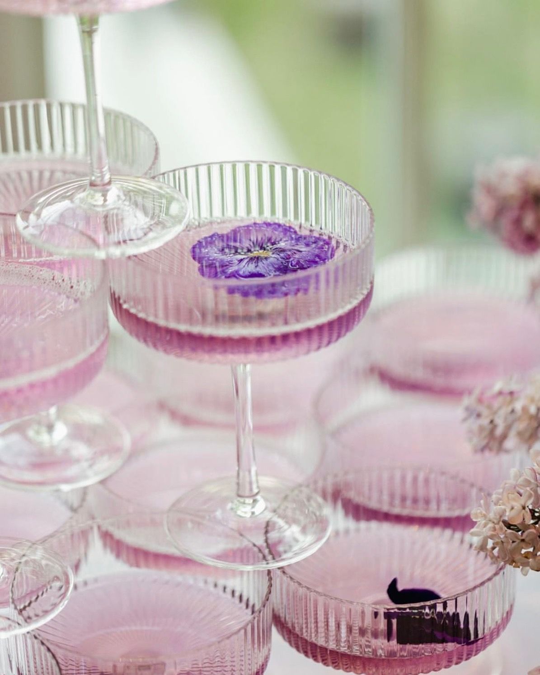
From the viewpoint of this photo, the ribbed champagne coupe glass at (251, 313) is 63.5 cm away.
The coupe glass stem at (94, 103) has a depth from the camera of 68.4 cm.
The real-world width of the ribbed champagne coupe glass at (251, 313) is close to 9.2 cm.
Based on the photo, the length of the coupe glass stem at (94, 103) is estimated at 6.6 cm.
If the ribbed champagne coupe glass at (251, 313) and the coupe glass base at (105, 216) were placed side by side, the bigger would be the ribbed champagne coupe glass.
